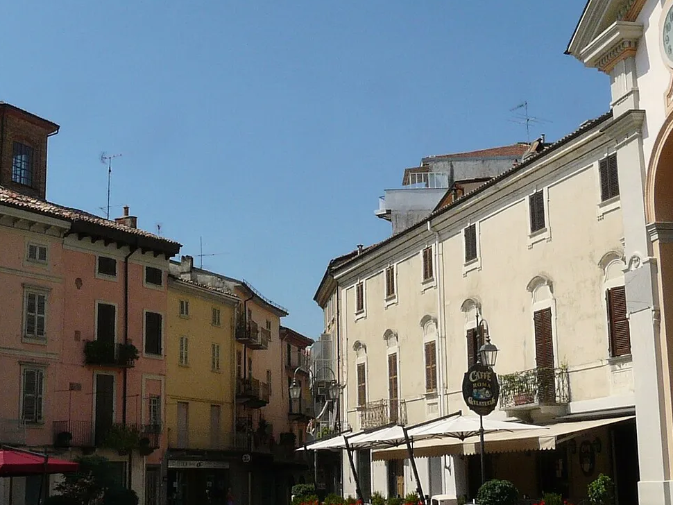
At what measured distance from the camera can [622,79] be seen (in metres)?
25.1

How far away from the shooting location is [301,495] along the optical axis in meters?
31.2

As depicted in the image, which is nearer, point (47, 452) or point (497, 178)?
point (497, 178)

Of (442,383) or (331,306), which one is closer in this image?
(442,383)

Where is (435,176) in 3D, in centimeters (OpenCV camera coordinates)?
(458, -354, 5076)

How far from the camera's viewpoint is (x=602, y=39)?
989 inches

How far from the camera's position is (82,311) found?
1642 inches

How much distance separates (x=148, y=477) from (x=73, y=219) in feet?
37.8

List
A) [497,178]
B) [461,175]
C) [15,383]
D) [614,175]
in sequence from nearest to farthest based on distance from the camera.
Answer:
[614,175] < [497,178] < [15,383] < [461,175]

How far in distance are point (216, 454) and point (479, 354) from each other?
28.6 meters

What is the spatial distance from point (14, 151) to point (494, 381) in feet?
100

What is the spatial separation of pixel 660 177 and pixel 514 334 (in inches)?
338

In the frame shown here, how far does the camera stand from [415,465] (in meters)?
36.9

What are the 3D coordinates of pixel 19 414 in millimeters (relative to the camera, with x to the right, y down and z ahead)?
(-11170, 5708, 38281)

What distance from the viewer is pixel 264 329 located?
6258cm

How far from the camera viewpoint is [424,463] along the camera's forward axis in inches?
1470

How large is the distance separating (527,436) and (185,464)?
27.1 meters

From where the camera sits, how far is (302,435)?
222 ft

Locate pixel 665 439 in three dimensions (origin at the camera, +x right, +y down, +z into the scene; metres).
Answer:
(6.77, 3.85, 22.90)

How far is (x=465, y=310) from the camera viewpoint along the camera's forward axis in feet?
111

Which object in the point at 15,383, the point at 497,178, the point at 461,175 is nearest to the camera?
the point at 497,178

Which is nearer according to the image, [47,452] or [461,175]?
[47,452]

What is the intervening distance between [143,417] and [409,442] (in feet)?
69.8
